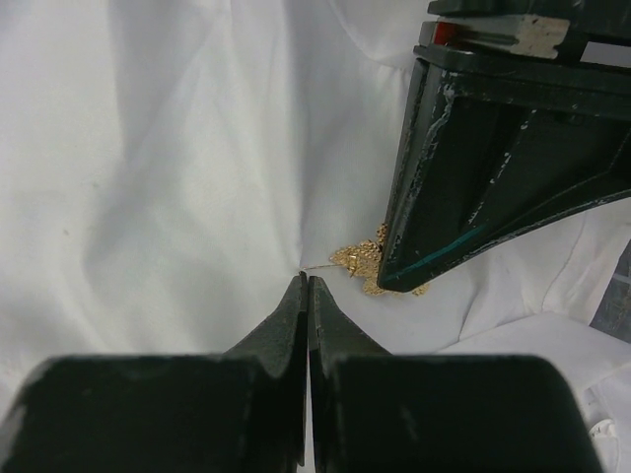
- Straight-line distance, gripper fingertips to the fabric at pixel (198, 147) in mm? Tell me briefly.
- Around 74 millimeters, I'd say.
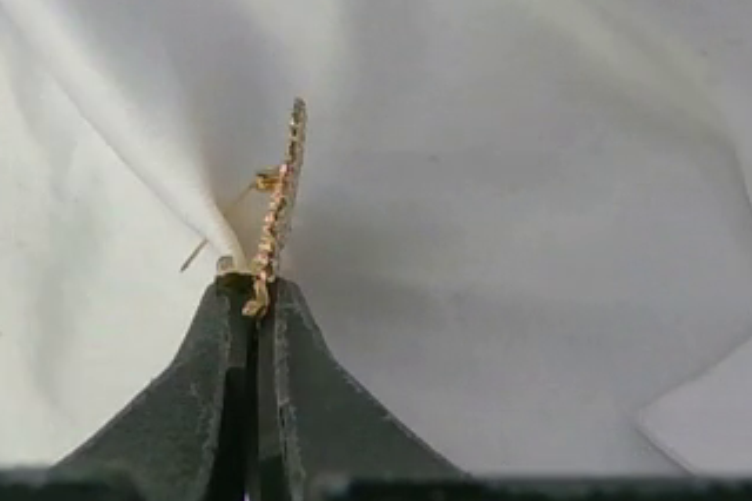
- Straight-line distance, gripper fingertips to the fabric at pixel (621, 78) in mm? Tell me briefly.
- Around 92 millimeters, I'd say.
